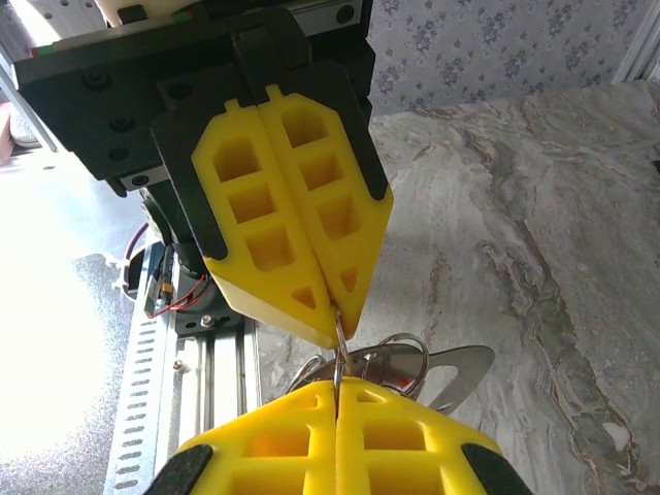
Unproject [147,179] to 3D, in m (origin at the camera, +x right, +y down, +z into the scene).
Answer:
(-0.067, -0.025, 0.146)

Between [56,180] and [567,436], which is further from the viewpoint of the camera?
[56,180]

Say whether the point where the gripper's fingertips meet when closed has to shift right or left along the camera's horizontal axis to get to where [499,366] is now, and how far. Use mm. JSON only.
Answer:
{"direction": "right", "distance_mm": 156}

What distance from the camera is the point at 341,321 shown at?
10.0 centimetres

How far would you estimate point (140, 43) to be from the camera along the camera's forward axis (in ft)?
0.325

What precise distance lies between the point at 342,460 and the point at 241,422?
2.1cm

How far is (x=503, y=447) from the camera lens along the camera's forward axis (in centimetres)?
32.9

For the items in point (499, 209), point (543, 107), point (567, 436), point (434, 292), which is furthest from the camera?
point (543, 107)

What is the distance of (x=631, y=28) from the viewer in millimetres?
696

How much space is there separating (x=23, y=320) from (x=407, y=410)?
1.656 ft

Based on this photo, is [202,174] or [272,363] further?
[272,363]

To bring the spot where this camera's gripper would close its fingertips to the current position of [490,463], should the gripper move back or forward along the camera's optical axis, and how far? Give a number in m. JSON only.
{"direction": "back", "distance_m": 0.035}

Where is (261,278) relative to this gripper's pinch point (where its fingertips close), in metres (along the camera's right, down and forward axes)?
(-0.018, -0.028, 0.003)

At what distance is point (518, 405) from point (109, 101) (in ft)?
1.228

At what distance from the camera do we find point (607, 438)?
0.329 m

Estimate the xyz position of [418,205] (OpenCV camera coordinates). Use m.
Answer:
(0.112, -0.055, 0.521)

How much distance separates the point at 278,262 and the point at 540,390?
0.346 meters

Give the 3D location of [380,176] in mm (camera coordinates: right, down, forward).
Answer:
(13, -18, 104)

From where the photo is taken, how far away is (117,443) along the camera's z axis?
34.7 cm

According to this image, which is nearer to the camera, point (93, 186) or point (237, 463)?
point (237, 463)

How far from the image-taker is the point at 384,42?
0.635m

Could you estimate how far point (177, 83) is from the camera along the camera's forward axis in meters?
0.102

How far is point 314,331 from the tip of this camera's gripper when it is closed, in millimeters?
17

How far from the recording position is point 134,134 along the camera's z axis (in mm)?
118

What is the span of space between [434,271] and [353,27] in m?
0.351

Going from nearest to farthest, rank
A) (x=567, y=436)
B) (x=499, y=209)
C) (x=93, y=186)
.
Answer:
(x=567, y=436) < (x=499, y=209) < (x=93, y=186)

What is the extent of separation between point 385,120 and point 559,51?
345 mm
